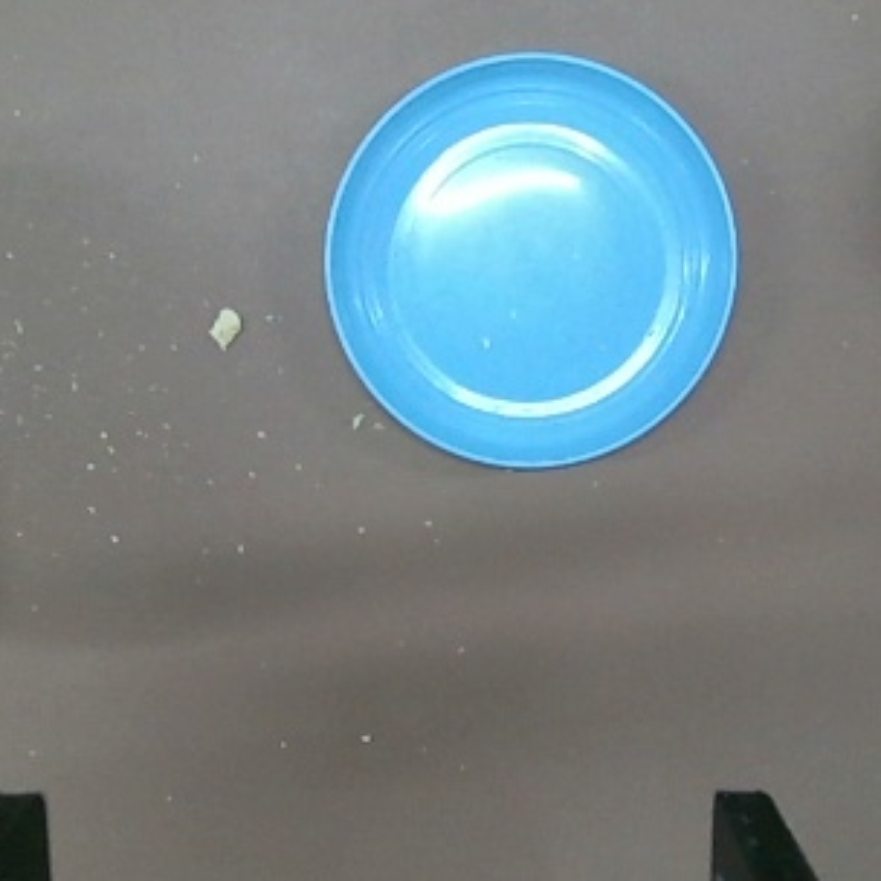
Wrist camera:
Query: Any idea how wide the blue plate is?
Result: It measures about 19.9cm.
Query: Quick one: depth of the blue plate?
Result: It's roughly 55.5cm from the lens.
